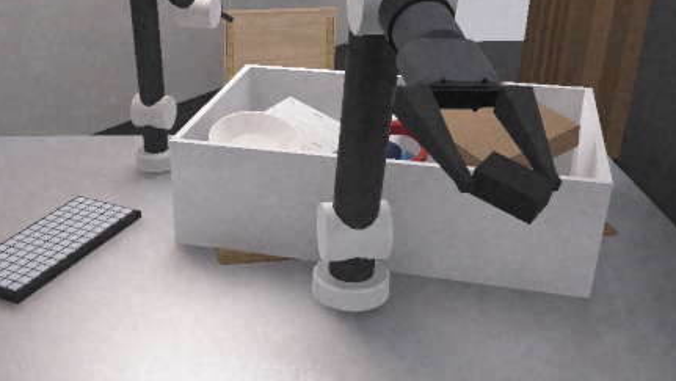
(1) Given 1.9 m, is the keyboard at <44, 250> nearer the camera than that? Reply YES or NO.
Solution: YES
(2) i need the depth for the surface at <461, 224>
Use metres.
Solution: 1.18 m
(3) camera to the surface at <577, 118> distance pls
Use metres.
Solution: 1.49 m
(4) From the camera's viewpoint, is the surface at <281, 229> closer in than the surface at <632, 124>? Reply YES or NO.
Solution: YES
(5) Estimate the distance from the camera to the surface at <262, 212>. Use metres.
Solution: 1.23 m
